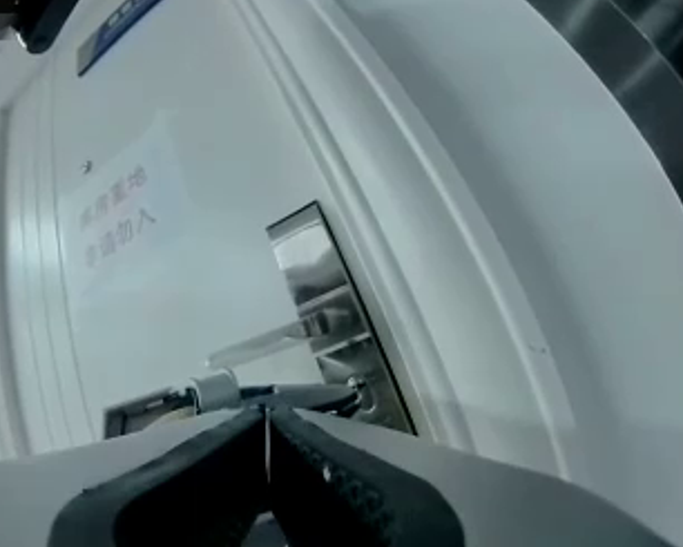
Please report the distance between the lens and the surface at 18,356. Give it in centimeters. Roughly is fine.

49 centimeters.

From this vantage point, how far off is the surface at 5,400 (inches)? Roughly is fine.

18 inches.

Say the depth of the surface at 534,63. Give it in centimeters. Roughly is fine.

29 centimeters.

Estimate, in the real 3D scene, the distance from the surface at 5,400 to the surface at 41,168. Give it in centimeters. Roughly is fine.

53 centimeters.

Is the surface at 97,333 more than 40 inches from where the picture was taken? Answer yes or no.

No.

